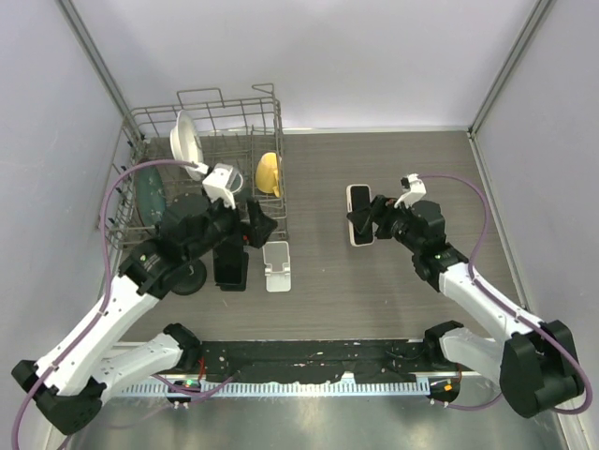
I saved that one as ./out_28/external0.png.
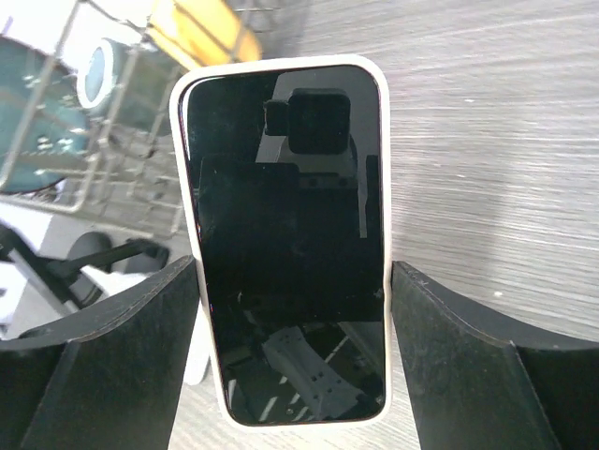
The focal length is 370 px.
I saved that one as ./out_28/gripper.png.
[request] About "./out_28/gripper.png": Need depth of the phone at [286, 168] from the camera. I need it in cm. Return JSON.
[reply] {"estimate_cm": 12.7}
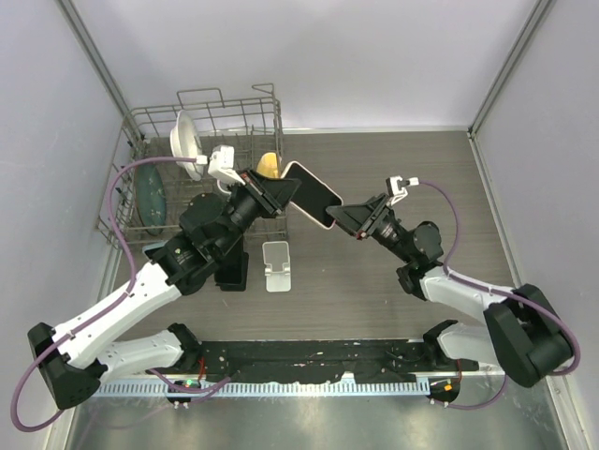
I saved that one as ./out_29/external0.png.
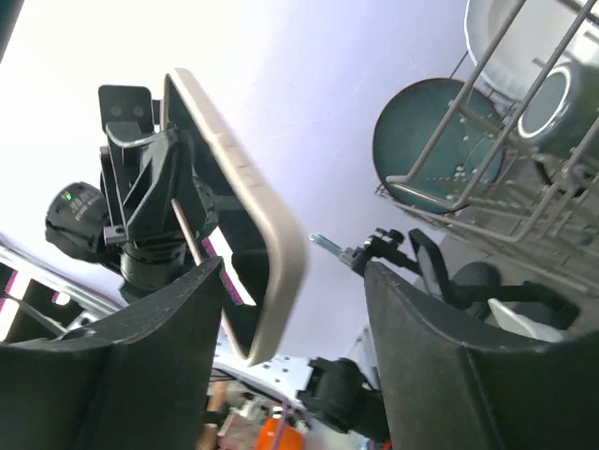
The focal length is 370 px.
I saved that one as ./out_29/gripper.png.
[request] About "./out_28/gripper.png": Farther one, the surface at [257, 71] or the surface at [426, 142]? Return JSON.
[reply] {"estimate": "surface at [426, 142]"}
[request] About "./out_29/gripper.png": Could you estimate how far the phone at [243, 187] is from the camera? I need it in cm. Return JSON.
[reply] {"estimate_cm": 12.4}
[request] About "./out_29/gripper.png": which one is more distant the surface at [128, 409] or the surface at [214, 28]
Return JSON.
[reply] {"estimate": "surface at [214, 28]"}
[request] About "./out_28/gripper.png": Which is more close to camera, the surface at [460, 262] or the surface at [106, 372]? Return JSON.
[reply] {"estimate": "surface at [106, 372]"}
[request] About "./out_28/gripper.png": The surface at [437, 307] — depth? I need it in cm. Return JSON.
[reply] {"estimate_cm": 9.4}
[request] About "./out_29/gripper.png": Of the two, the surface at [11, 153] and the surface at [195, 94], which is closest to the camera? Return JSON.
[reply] {"estimate": "surface at [195, 94]"}
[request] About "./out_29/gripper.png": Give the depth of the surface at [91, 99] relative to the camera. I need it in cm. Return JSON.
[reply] {"estimate_cm": 75.7}
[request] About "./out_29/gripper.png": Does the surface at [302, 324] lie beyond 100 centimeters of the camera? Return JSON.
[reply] {"estimate": false}
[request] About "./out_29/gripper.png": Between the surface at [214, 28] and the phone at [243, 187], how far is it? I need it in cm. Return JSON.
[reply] {"estimate_cm": 71.0}
